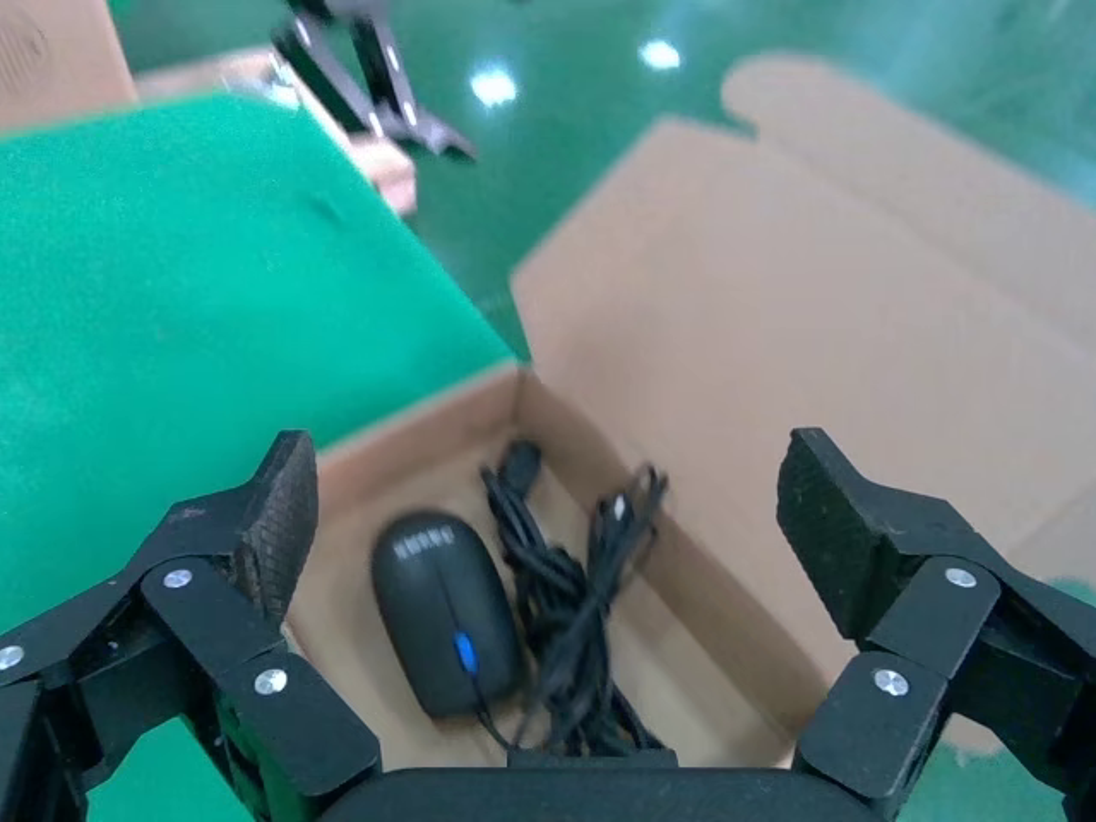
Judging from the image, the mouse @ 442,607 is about 0.10 m long.
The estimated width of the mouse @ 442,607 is 0.06 m.
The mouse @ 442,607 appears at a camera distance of 0.35 m.
